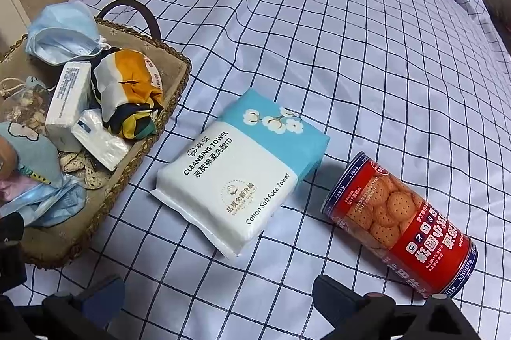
A hand sweeping in sideways from the left side of the frame would come level with which one first, the white-and-blue cleansing towel pack at <237, 179> or the red biscuit can at <399, 226>? Answer in JSON.
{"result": "the white-and-blue cleansing towel pack"}
Which way does the red biscuit can at <399, 226> slide in the picture if it's pulled away from the white-and-blue cleansing towel pack at <237, 179>, right or left? Answer in JSON.
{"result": "right"}
